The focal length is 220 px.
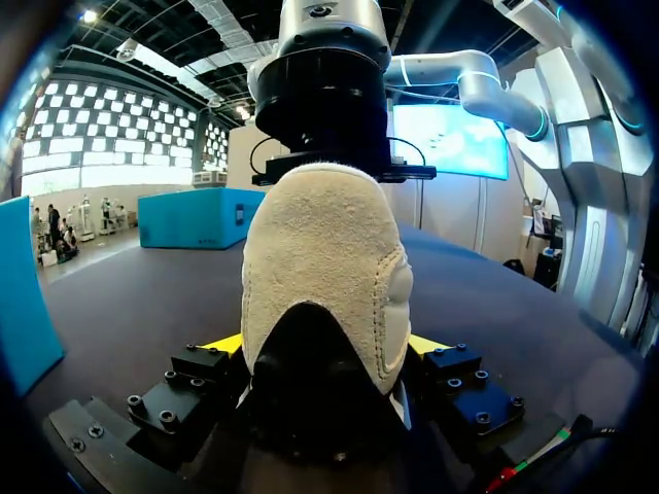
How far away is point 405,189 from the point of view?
2.13 meters

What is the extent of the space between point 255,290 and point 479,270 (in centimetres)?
42.7

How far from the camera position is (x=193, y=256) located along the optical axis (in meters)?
0.40

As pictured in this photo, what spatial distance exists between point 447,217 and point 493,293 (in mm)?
2235

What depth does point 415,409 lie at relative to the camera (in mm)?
64

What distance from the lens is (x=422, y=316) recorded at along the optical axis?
0.673 ft

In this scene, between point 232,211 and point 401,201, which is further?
point 401,201

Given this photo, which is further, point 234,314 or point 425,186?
point 425,186

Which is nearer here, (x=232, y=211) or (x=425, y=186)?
(x=232, y=211)

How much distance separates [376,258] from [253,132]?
9.422ft

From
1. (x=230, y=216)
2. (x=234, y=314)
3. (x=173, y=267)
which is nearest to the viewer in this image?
(x=234, y=314)

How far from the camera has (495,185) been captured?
1.97m

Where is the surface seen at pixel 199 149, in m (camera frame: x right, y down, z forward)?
(-4.194, -3.355, 5.655)

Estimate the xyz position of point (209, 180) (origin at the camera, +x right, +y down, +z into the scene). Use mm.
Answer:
(-2329, -1415, 3690)

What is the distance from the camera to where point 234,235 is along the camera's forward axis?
1.667ft

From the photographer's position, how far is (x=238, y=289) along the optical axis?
0.26 meters

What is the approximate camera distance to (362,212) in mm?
71

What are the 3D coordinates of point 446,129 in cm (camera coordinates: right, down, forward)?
(101.8, -105.4, 144.3)

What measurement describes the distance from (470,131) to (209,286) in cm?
202.4

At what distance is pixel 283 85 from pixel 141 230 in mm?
614

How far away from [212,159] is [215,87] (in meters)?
2.48

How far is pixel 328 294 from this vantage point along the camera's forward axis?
6.9 cm

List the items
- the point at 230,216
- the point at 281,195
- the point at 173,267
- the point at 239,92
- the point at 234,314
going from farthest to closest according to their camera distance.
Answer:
the point at 239,92 → the point at 230,216 → the point at 173,267 → the point at 234,314 → the point at 281,195
